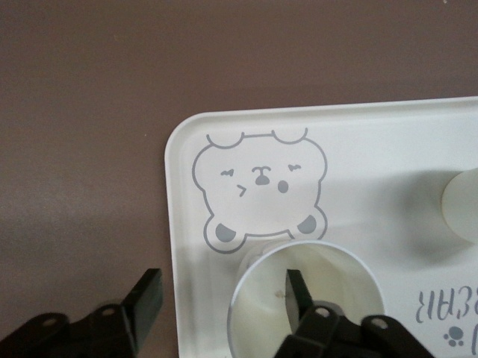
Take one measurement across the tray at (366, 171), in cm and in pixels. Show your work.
True span: about 21.5 cm
Edges: (170, 228), (447, 227)
Span in pixels = sqrt((447 - 170)^2 + (228 - 227)^2) = 277 px
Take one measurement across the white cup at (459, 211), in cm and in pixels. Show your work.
True span: about 4.7 cm
Edges: (459, 174), (459, 236)
Span in pixels = 236 - 174 = 62 px
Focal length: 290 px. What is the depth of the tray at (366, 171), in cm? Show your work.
Depth = focal length * true span / span in pixels = 290 * 21.5 / 277 = 22.5 cm
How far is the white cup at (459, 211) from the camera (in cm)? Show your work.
Depth = focal length * true span / span in pixels = 290 * 4.7 / 62 = 22.0 cm
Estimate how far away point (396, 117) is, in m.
0.231
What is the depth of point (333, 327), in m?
0.102
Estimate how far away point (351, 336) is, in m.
0.104
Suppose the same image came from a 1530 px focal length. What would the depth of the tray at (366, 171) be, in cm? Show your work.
Depth = focal length * true span / span in pixels = 1530 * 21.5 / 277 = 118.8 cm
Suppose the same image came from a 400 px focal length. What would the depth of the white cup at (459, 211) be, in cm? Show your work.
Depth = focal length * true span / span in pixels = 400 * 4.7 / 62 = 30.3 cm
